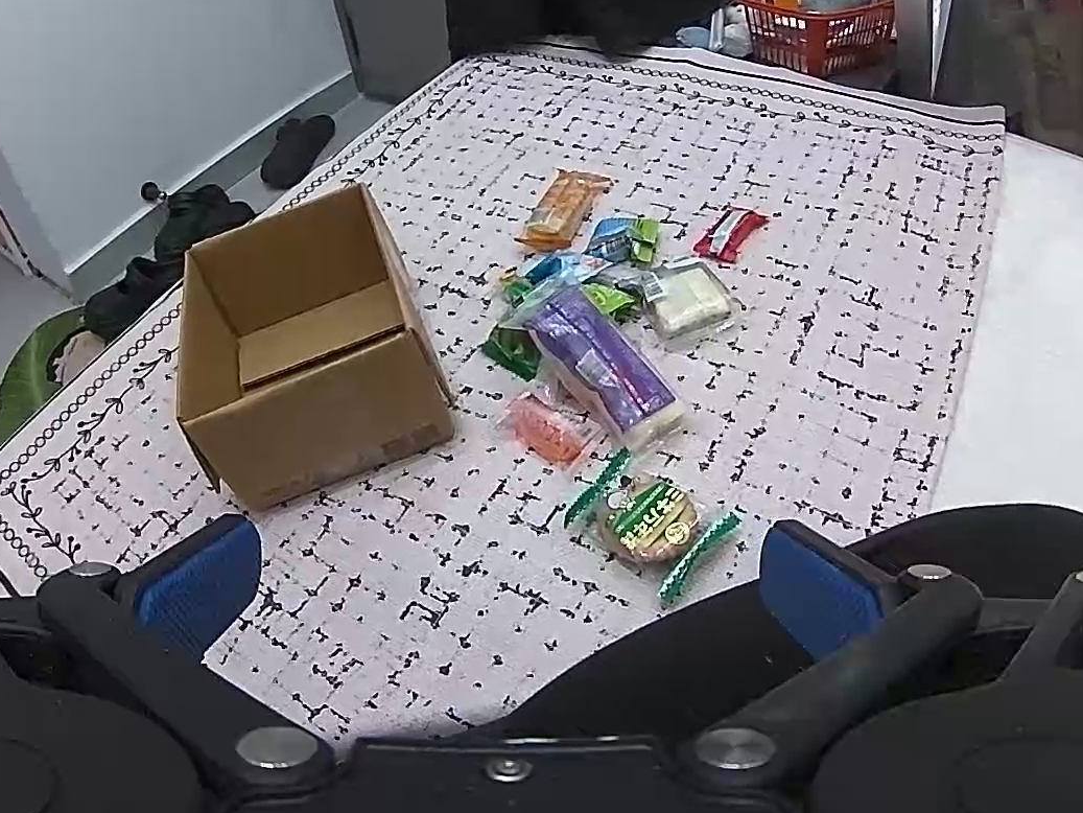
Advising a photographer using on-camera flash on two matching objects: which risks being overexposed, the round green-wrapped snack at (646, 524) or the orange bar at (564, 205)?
the round green-wrapped snack

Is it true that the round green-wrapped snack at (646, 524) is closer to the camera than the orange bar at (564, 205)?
yes

